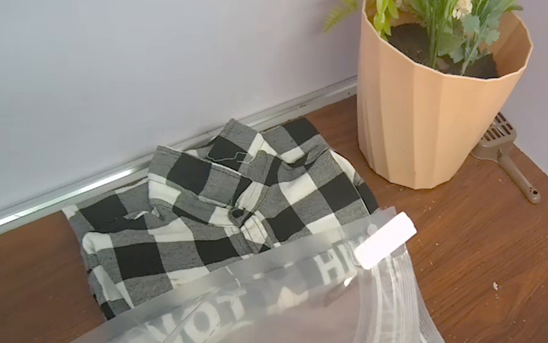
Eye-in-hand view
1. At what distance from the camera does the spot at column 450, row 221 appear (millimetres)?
Maybe 513 mm.
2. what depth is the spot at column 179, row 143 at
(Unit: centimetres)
About 59.3 cm from the camera.
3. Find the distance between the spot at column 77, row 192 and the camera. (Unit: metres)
Roughly 0.540 m from the viewpoint.
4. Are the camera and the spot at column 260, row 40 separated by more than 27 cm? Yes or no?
Yes.
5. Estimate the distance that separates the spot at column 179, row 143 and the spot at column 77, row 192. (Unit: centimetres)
Looks like 12.7 cm.
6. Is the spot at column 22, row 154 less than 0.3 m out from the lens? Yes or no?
No.
